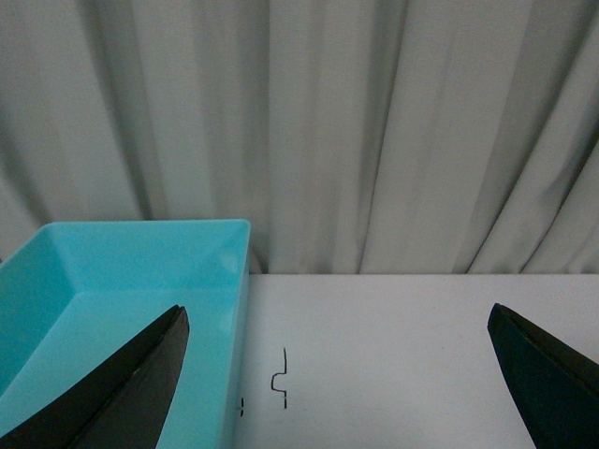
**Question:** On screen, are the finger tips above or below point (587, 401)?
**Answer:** The finger tips appear above point (587, 401) in the picture.

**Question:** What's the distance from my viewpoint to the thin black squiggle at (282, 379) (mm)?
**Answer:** It's roughly 383 millimetres from the lens.

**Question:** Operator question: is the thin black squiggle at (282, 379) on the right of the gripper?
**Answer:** no

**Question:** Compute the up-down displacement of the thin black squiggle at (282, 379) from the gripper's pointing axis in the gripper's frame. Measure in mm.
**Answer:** About 256 millimetres down.

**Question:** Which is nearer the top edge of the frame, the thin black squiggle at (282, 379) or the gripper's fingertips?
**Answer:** The gripper's fingertips are closer to the top edge than the thin black squiggle at (282, 379).

